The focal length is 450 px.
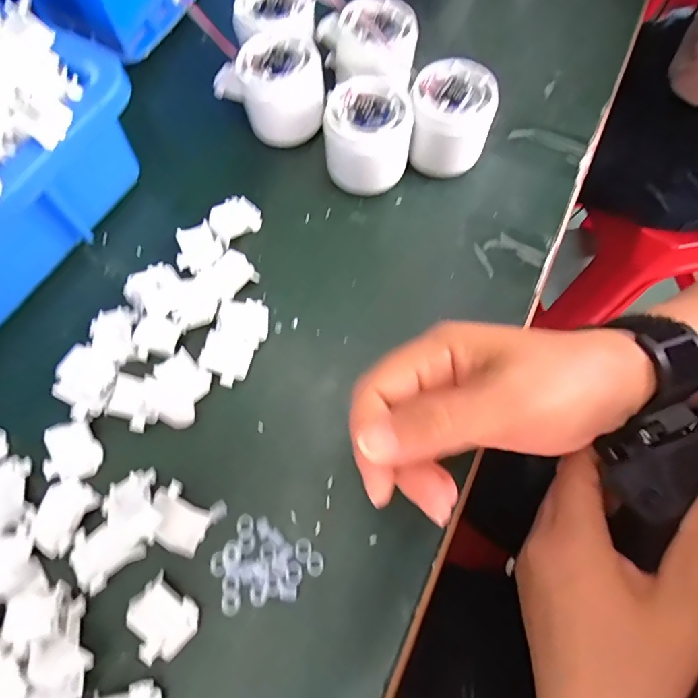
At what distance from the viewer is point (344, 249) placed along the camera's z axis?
31.3cm

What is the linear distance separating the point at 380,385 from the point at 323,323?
11.2 centimetres

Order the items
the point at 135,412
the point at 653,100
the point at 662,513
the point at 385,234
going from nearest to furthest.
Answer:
the point at 662,513 → the point at 135,412 → the point at 385,234 → the point at 653,100

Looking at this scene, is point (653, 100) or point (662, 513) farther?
point (653, 100)

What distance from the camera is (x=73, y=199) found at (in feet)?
0.889

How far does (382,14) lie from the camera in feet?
1.070

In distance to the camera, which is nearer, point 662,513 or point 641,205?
point 662,513

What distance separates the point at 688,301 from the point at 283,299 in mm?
247

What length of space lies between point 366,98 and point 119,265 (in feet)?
0.660

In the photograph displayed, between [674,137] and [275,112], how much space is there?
51.4 centimetres

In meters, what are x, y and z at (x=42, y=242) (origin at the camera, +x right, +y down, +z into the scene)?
(-0.192, -0.066, 0.280)

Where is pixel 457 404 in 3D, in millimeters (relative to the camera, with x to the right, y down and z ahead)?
(41, 21, 170)

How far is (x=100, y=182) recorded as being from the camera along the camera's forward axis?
0.954 feet

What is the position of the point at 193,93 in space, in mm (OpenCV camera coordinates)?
(-123, -202, 355)

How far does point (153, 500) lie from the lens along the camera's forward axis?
0.243m

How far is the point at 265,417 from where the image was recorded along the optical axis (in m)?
0.270

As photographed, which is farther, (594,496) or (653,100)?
(653,100)

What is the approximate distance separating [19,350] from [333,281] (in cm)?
20.8

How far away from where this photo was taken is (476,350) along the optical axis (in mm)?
188

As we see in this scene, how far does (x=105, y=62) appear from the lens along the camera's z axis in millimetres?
262

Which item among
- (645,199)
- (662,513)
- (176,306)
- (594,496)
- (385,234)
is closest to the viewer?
(662,513)

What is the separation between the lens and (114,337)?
0.919ft

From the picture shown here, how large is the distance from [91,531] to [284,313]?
16.4cm
